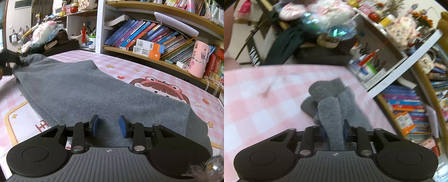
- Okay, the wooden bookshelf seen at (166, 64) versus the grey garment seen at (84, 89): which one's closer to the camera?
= grey garment
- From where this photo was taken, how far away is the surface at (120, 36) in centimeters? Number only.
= 55.2
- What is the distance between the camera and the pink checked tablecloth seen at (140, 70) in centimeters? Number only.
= 40.0
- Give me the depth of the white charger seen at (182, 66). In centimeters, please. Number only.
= 37.3
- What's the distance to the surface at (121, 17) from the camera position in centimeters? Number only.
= 45.2
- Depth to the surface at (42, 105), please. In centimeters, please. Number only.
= 15.1
